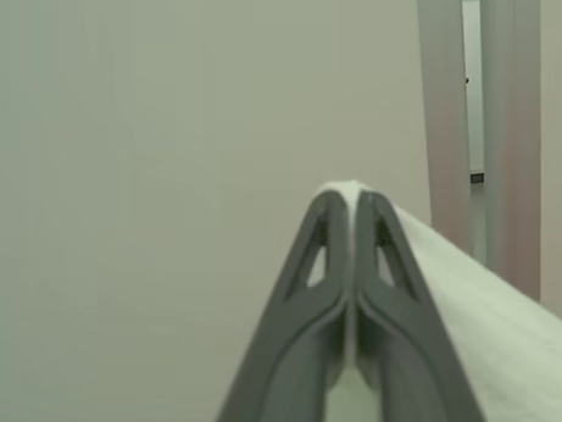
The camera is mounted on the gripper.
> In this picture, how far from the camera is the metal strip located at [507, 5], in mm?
around 371 mm
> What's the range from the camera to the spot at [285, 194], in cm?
around 39.2 cm
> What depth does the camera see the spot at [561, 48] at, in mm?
around 376 mm
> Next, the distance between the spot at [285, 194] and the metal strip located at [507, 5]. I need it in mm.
around 191 mm
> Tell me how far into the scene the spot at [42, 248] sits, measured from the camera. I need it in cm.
around 39.3 cm
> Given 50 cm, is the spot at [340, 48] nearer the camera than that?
yep
